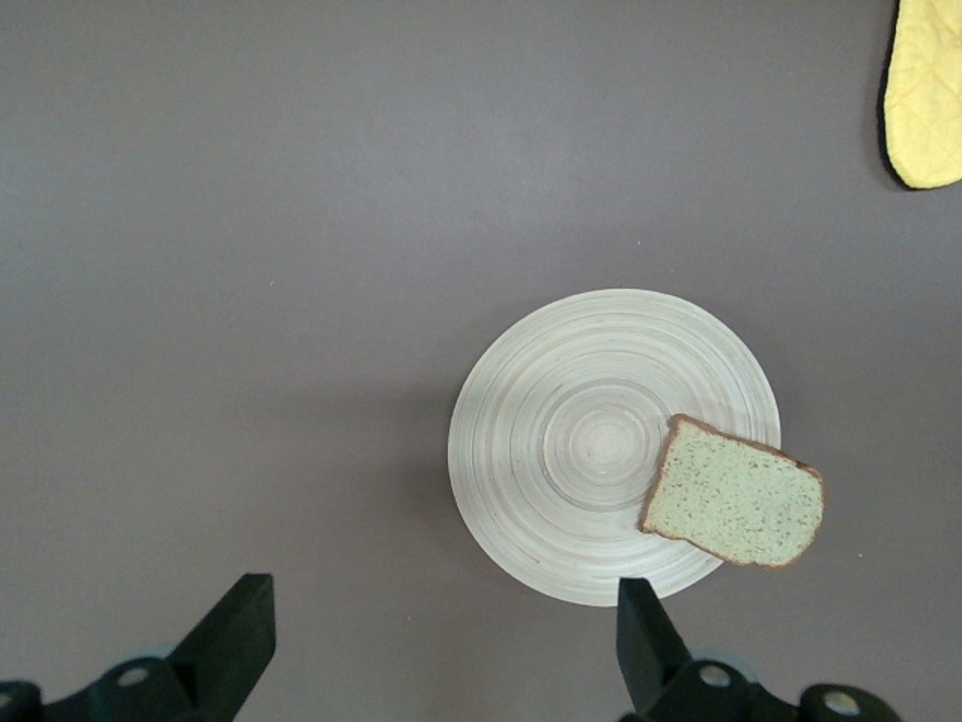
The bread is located 0.42 meters from the end effector's fingertips.
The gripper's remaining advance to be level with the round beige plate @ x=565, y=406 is 0.38 meters.
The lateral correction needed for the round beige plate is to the right.
